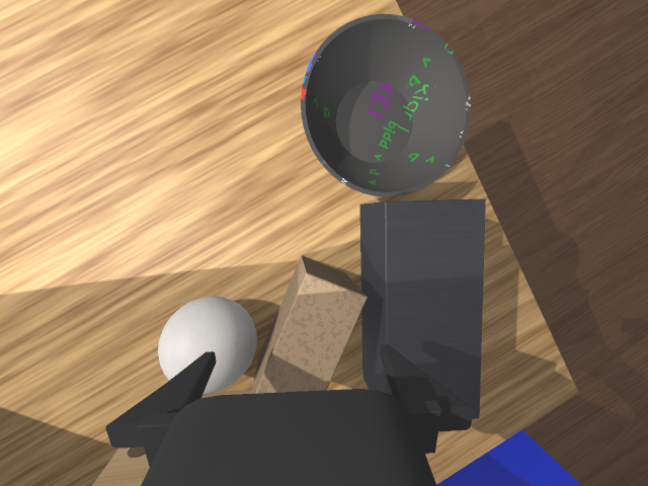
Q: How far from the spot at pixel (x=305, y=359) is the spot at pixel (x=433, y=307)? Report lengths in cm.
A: 9.6 cm
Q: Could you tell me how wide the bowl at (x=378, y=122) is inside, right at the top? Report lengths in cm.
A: 12.5 cm
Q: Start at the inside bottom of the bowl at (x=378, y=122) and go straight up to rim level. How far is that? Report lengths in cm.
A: 3.6 cm
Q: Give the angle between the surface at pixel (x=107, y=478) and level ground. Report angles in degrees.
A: 90 degrees
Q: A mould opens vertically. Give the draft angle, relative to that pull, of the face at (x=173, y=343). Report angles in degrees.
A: 53 degrees
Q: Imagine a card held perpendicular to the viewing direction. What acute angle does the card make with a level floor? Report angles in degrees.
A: 9 degrees
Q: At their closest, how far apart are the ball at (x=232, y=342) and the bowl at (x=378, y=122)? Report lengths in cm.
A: 12.4 cm
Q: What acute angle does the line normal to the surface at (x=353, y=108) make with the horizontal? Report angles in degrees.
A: 90 degrees
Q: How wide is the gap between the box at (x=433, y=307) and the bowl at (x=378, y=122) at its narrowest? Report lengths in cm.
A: 0.4 cm
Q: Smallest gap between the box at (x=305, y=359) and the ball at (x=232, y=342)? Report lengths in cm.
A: 0.7 cm
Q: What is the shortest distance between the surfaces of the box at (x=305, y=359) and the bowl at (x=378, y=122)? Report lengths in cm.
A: 6.6 cm
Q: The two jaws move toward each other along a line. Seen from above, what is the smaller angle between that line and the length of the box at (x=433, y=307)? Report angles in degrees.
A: 90 degrees
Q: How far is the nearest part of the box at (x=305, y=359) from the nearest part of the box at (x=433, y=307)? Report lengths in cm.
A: 1.5 cm
